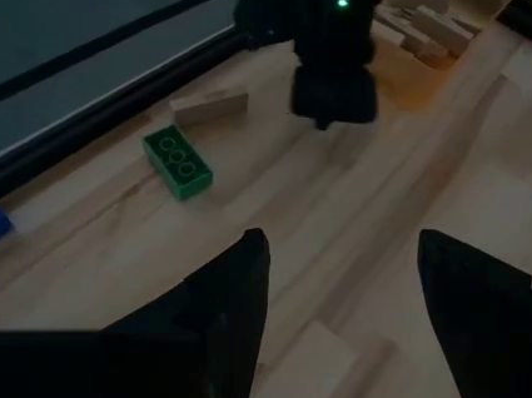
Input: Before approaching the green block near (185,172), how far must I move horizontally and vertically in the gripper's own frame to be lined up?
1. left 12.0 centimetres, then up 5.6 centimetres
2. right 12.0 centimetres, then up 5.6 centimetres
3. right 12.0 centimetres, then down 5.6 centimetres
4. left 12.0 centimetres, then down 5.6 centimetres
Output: 4. left 12.0 centimetres, then down 5.6 centimetres
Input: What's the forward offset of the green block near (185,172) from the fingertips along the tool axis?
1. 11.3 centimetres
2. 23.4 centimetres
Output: 2. 23.4 centimetres
